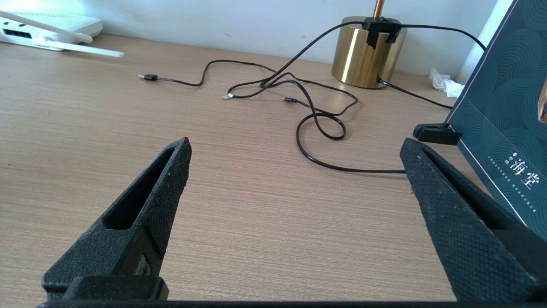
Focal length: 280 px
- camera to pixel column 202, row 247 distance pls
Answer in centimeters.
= 23
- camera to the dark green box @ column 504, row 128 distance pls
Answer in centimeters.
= 31
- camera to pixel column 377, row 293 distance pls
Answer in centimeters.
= 21
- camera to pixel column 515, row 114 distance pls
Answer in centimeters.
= 30
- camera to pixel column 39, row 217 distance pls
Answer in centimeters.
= 24
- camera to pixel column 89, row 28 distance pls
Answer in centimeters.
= 53
